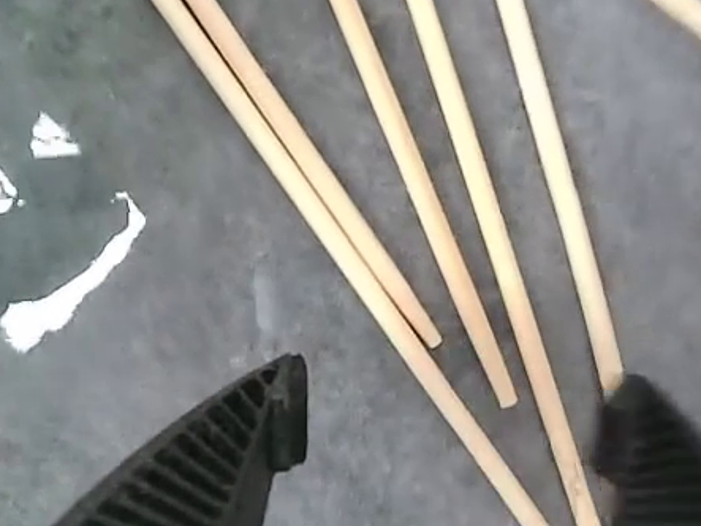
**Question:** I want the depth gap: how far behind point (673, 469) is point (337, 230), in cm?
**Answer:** 6.9 cm

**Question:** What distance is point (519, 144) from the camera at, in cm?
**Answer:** 17.0 cm

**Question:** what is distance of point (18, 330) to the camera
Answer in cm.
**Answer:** 17.4 cm

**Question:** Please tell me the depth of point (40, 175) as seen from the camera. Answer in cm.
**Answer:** 17.0 cm

